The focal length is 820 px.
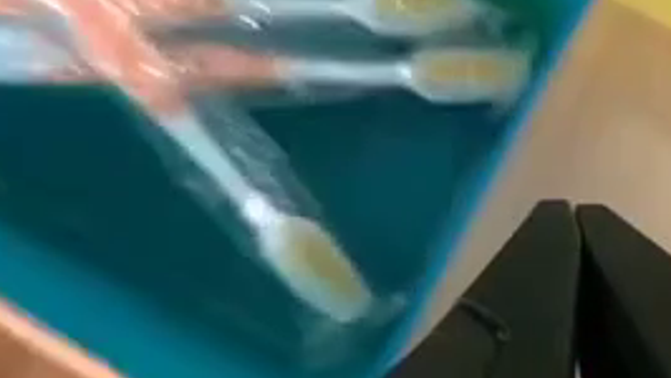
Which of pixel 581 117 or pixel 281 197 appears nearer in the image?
pixel 281 197

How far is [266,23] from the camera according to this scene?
208mm

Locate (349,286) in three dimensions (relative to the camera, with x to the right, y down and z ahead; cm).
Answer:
(0.4, 2.3, 20.2)

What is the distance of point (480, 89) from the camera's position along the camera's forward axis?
20.9 centimetres

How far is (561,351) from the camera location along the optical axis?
2.61 inches

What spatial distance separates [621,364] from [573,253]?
0.01 m

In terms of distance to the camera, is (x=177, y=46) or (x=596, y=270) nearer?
(x=596, y=270)

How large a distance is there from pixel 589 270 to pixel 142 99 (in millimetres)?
127

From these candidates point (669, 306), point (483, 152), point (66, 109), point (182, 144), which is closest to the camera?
point (669, 306)

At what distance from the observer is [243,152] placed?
0.19 meters

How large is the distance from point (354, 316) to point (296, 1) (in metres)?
0.08

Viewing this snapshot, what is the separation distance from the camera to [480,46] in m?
0.21

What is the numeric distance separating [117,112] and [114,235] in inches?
1.33

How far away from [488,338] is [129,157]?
0.18m

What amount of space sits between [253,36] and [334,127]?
0.111 feet

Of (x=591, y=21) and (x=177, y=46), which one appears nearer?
(x=177, y=46)

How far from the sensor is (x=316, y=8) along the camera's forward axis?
0.21m

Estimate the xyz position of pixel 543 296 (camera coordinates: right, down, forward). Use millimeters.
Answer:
(20, 10, 76)

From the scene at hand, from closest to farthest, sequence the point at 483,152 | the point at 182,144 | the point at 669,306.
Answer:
the point at 669,306, the point at 182,144, the point at 483,152

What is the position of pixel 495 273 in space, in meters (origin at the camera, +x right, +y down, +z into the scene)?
(0.016, 0.009, 0.082)

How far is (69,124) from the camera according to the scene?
23.8 cm

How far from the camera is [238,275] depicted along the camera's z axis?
0.730ft

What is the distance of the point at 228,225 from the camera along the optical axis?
0.23 meters
